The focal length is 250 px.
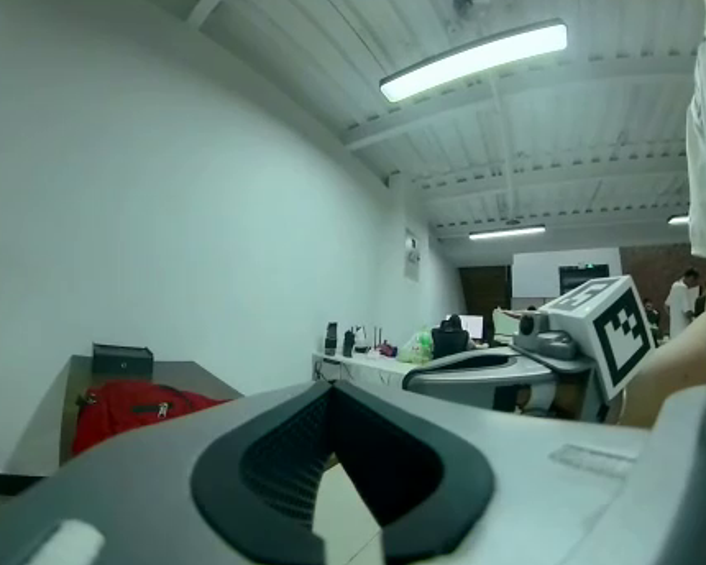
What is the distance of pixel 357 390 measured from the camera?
0.342 ft

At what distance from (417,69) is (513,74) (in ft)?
3.070

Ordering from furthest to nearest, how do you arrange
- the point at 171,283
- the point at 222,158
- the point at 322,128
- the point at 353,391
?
the point at 322,128, the point at 222,158, the point at 171,283, the point at 353,391

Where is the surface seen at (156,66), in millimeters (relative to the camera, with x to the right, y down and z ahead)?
(-1008, -1147, 789)

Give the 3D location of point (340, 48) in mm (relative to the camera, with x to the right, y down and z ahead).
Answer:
(-39, -1649, 1335)

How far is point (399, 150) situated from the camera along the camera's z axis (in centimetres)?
255.9

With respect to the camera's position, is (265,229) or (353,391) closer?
(353,391)

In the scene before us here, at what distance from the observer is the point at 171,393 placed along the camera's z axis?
425 millimetres

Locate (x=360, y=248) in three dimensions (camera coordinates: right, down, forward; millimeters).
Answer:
(77, -336, 2463)

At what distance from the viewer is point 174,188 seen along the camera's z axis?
997mm

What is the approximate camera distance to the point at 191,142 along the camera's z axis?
1040 mm

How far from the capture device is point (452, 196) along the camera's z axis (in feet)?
10.642

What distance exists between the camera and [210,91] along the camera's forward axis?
108.5cm

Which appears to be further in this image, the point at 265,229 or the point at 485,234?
the point at 485,234

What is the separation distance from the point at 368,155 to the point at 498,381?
9.547 feet

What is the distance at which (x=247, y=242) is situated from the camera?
138.7 centimetres

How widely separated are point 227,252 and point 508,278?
5971 millimetres

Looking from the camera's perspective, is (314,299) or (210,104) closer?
(210,104)

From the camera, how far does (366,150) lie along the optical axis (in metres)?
2.555

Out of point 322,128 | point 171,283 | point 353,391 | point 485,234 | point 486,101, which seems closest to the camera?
point 353,391

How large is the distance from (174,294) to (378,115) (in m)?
2.217

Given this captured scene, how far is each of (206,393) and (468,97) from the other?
8.069ft

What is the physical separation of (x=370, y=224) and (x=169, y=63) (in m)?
2.222
